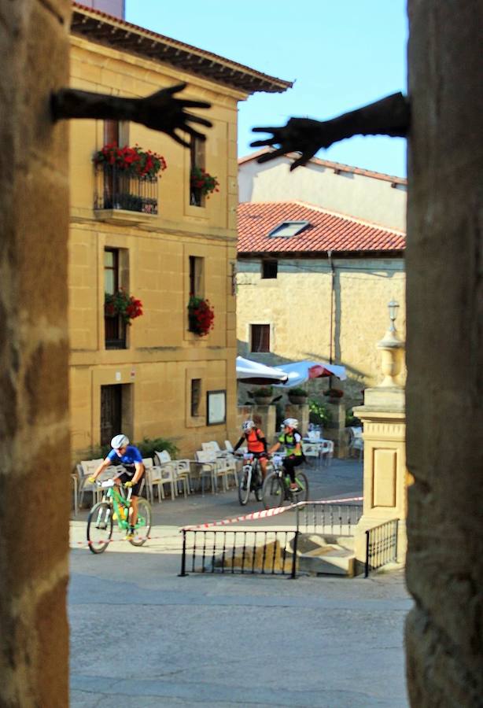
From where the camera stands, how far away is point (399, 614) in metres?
10.6

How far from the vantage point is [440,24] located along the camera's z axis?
3668 millimetres

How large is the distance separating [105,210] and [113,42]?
10.2ft

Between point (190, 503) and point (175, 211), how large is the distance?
20.0 ft

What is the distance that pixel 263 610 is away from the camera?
10797mm

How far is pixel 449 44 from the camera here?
3.62 meters

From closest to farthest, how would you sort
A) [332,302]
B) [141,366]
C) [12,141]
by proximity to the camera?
1. [12,141]
2. [141,366]
3. [332,302]

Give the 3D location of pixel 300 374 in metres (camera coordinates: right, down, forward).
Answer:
(1.39, 0.48, 28.66)

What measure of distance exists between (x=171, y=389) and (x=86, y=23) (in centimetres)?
695

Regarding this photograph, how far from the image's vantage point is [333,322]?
112 feet

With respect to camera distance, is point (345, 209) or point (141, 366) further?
point (345, 209)

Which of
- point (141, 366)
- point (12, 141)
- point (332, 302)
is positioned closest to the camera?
point (12, 141)

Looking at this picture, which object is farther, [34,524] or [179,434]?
[179,434]

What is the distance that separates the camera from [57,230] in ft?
12.4

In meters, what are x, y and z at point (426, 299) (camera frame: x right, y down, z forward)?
(0.57, -0.17, 3.69)

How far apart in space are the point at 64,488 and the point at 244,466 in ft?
53.2

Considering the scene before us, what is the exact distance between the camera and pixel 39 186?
359 cm

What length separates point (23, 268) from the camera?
345 cm

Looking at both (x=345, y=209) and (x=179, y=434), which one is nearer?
(x=179, y=434)

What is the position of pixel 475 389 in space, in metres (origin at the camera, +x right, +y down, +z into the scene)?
(0.67, 0.10, 3.47)

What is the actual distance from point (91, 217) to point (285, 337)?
14.8m

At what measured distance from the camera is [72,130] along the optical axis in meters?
19.8

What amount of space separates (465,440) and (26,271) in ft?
4.47
